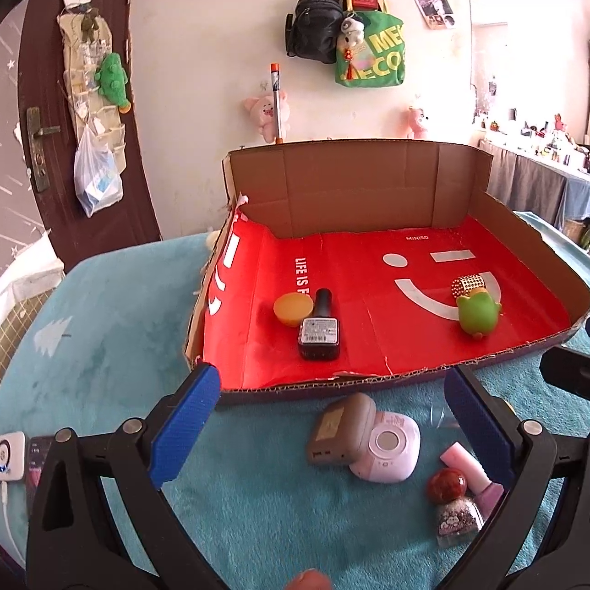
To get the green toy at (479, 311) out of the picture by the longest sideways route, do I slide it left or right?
left
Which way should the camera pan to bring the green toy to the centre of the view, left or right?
right
